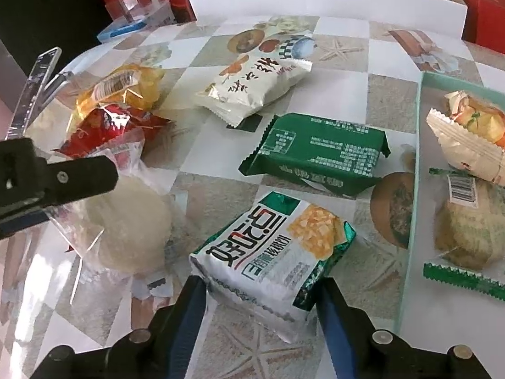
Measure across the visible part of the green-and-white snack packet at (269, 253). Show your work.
Actual size ≈ 5.3 cm
Opposite edges: (238, 304), (303, 201)
Apparent size = √((303 - 238)² + (304 - 201)²) = 122 px
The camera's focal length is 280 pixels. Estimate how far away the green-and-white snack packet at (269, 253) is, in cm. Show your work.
Distance from the camera = focal length · actual size / apparent size = 280 · 5.3 / 122 = 12.2 cm
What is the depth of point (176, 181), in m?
0.189
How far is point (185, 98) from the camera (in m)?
0.235
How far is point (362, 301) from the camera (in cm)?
12.9
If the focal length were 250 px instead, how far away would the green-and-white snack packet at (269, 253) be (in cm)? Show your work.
Distance from the camera = focal length · actual size / apparent size = 250 · 5.3 / 122 = 10.9 cm
